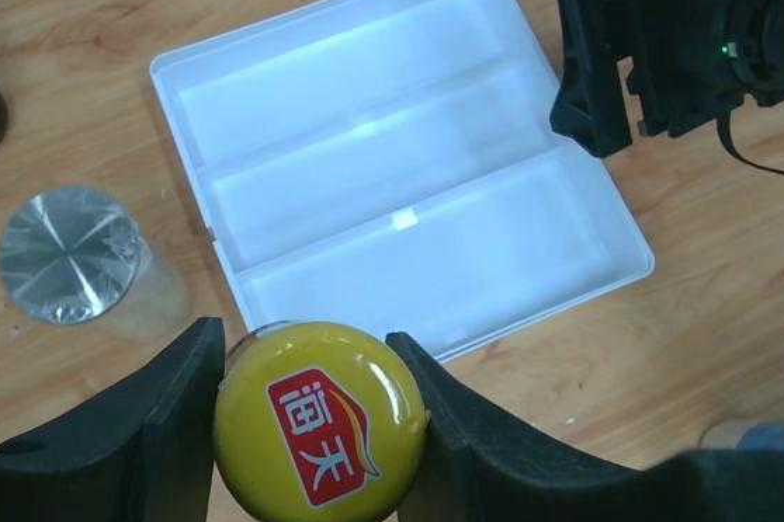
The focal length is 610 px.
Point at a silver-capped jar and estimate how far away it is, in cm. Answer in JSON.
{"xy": [69, 256], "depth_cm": 28.9}
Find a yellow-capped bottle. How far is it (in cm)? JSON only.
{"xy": [321, 430], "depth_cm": 9.3}
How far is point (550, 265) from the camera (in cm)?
44.2
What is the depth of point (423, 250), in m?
0.45
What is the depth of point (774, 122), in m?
0.47
